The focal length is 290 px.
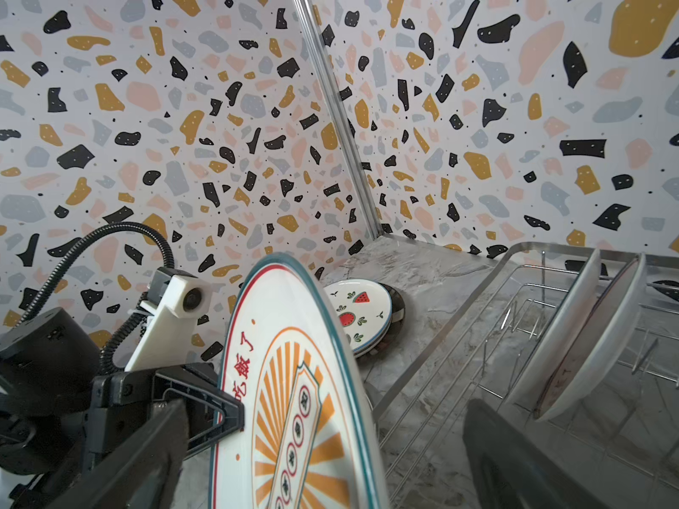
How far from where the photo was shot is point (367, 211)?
0.896 m

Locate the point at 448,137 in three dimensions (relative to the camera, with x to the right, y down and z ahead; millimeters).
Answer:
(216, -219, 581)

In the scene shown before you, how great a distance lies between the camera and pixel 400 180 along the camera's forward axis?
2.448 ft

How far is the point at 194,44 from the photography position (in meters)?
0.607

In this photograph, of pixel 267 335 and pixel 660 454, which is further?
pixel 660 454

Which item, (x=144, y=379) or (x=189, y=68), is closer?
(x=144, y=379)

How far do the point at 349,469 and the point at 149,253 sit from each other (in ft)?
2.328

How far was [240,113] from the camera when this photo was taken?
68.0 cm

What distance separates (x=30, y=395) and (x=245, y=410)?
0.182 metres

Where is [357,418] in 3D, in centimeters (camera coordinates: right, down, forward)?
(0.5, 4.2, 8.0)

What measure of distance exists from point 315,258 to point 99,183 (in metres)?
0.537

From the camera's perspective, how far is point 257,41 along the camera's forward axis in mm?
667

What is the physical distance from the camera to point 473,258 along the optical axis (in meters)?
0.649

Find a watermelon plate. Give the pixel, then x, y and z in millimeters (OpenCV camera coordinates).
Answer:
(357, 308), at (35, 102, 580)

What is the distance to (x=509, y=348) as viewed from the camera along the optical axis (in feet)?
1.415

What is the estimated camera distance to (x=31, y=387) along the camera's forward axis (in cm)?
21.4

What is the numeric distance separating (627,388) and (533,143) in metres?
0.333

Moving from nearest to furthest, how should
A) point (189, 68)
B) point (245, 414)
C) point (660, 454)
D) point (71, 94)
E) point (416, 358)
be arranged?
point (245, 414)
point (660, 454)
point (416, 358)
point (71, 94)
point (189, 68)
